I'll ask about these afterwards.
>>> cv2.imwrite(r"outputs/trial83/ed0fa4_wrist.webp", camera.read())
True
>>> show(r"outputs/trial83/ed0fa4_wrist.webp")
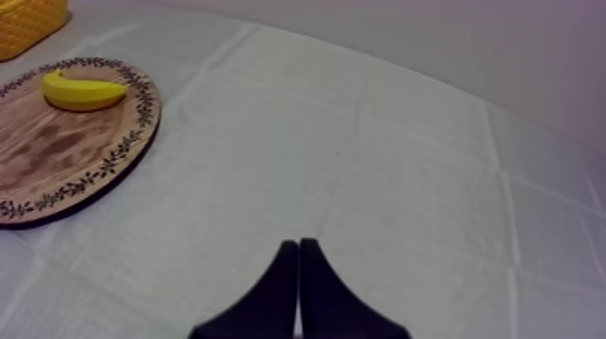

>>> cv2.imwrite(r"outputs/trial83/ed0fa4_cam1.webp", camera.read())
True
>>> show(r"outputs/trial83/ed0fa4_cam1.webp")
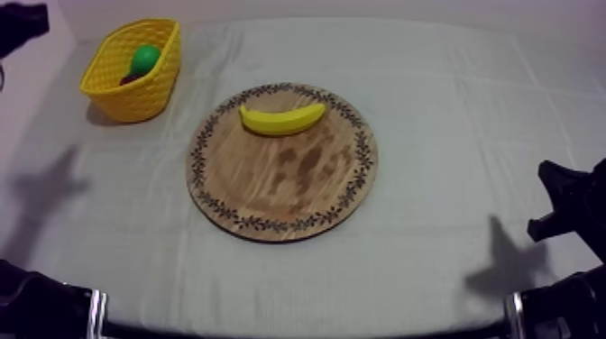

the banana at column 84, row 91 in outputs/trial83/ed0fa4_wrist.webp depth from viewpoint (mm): 330
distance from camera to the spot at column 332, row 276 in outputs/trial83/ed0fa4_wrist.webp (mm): 86
